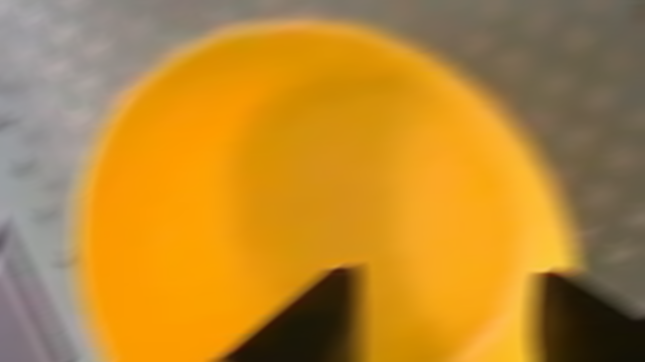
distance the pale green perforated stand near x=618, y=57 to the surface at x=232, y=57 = 9.1 cm.
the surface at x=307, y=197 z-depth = 21.0 cm.
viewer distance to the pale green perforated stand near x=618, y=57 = 17.5 cm.
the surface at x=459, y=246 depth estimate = 20.0 cm.
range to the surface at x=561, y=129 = 18.5 cm.
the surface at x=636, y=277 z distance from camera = 18.6 cm.
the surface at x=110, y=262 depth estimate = 18.7 cm.
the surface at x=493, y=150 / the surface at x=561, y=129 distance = 1.8 cm.
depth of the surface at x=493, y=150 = 18.6 cm.
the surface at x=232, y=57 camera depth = 17.1 cm.
